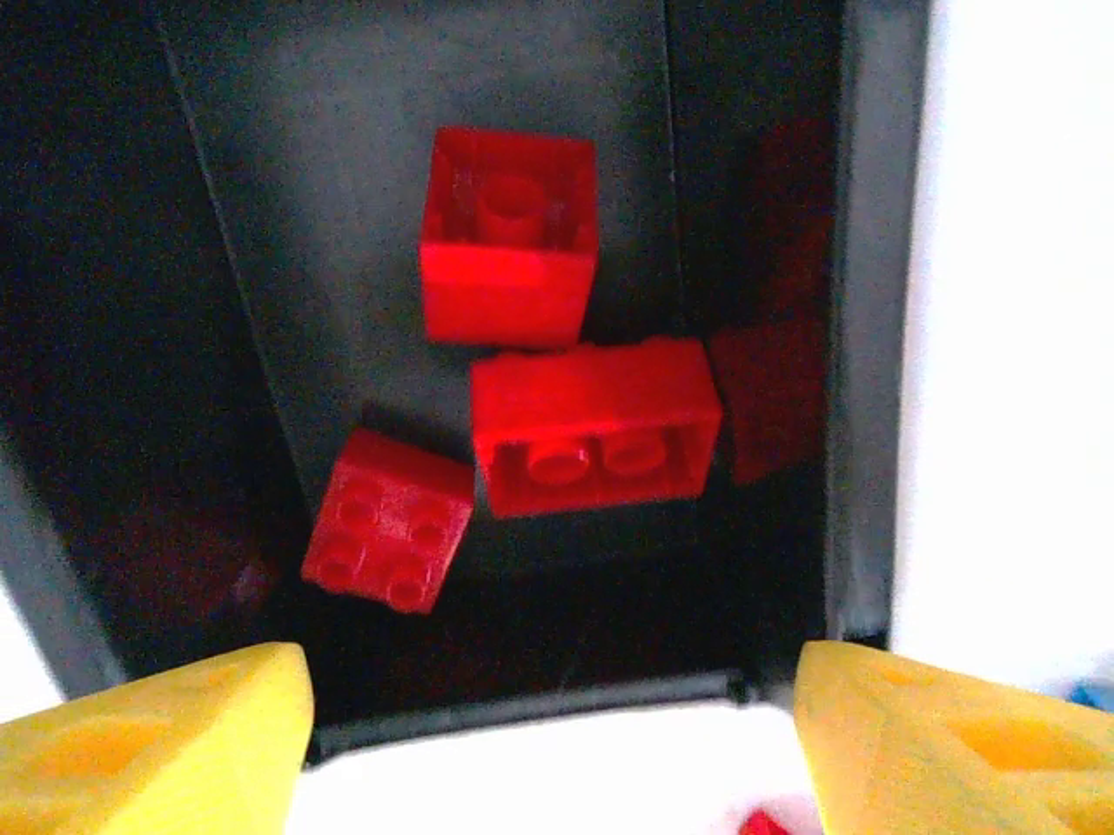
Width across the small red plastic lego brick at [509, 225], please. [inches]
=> 1.3
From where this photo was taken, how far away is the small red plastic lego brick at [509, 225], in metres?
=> 0.127
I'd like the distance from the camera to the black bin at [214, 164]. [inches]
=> 5.6
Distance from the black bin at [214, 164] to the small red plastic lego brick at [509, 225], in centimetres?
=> 6.6
